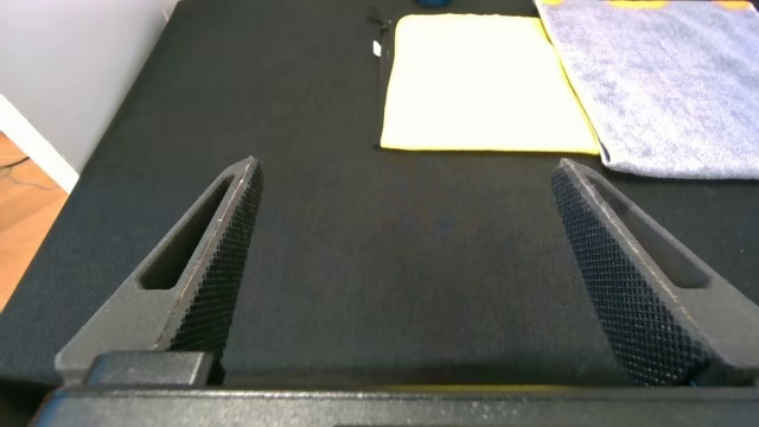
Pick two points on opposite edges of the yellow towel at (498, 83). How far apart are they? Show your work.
Actual span ≈ 22.1 cm
Edges: (389, 80), (569, 86)
Apparent span = √((569 - 389)² + (86 - 80)²) = 180 px
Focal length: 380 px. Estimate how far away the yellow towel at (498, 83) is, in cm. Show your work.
Depth = focal length · actual span / apparent span = 380 · 22.1 / 180 = 46.7 cm
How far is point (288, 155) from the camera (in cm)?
41.3
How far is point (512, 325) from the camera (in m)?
0.29
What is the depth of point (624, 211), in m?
0.10
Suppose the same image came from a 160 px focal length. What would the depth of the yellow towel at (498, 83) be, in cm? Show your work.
Depth = focal length · actual span / apparent span = 160 · 22.1 / 180 = 19.6 cm
